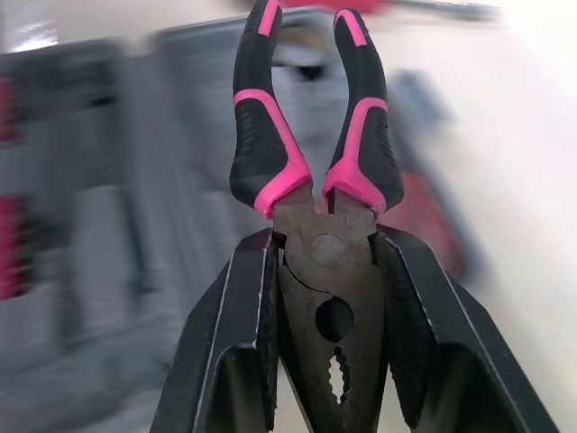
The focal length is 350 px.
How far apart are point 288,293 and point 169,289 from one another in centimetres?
8.8

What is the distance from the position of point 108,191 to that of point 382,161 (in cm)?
13.8

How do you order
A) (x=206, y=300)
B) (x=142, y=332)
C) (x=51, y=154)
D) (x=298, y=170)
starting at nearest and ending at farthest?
(x=206, y=300), (x=298, y=170), (x=142, y=332), (x=51, y=154)

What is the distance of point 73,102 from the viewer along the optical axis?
19.7cm

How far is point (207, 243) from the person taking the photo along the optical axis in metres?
0.158

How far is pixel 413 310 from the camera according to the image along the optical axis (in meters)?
0.063

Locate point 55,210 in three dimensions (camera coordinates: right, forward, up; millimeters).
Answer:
(-108, 161, 3)

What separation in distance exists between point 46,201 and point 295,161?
0.439 feet

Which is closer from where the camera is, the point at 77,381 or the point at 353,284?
the point at 353,284

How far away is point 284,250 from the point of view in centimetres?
8.3

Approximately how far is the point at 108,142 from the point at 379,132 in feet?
0.497

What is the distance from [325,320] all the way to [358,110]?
2.40 inches

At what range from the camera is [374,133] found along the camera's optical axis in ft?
0.328

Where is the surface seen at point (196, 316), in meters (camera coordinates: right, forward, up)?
(-0.017, 0.063, -0.018)

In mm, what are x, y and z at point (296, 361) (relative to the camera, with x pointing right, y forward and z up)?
(1, 74, -30)

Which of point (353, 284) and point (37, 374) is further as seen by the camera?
point (37, 374)

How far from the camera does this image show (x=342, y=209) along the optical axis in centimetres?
8.9

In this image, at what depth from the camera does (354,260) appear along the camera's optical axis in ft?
0.271

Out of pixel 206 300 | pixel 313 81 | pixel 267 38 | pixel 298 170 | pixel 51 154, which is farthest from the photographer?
pixel 313 81

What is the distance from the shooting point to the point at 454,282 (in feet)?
0.213

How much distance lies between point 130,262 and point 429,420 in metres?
0.133

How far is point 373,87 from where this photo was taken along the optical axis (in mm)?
108
